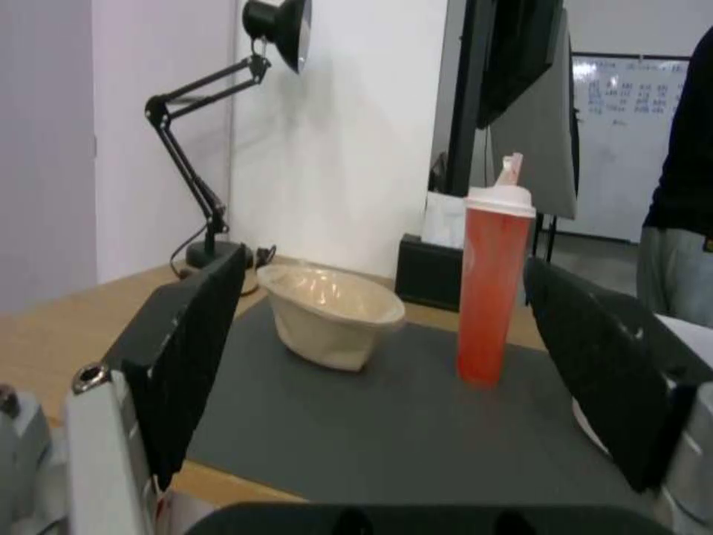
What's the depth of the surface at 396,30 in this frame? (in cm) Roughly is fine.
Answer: 85 centimetres
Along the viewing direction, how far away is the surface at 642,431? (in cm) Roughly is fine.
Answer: 8 centimetres
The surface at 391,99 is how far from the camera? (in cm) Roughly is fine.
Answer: 87 centimetres
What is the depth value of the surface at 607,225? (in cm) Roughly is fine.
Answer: 246 centimetres
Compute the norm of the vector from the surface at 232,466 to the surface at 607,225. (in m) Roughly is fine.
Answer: 2.88 metres
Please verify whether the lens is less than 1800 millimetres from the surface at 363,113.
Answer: yes
